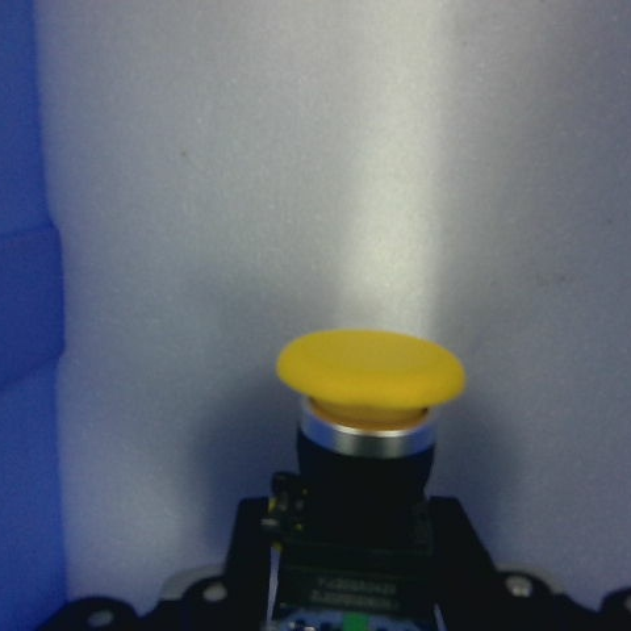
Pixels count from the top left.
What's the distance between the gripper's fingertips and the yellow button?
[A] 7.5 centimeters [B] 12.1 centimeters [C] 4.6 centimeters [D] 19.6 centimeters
C
